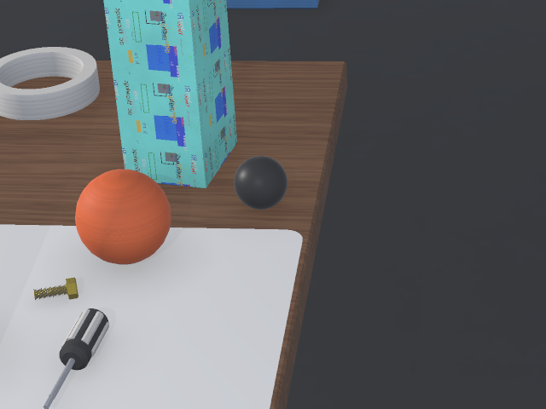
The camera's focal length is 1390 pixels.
**Question:** What's the distance to point 80,181 from the camera position?
**Answer:** Around 109.0 cm

**Question:** Which lies at the greater depth: the ball at 260,182 or point 390,369?
**Answer:** Point 390,369

**Question:** What's the distance from my viewpoint to the bolt at 58,290?
**Answer:** Around 94.2 cm

**Question:** Estimate the distance that separates the ball at 260,182 and the bolt at 58,290.
**Answer:** Around 17.0 cm

**Question:** What distance is point 177,110 from the camera at?
**Answer:** Around 103.9 cm

**Question:** which of point 362,49 and point 46,49 does the camera see from farther away
**Answer:** Point 362,49

**Question:** Depth reading at point 516,363?
**Answer:** Around 189.1 cm

**Question:** Distance of point 177,110 relative to point 80,181?
**Answer:** Around 10.8 cm

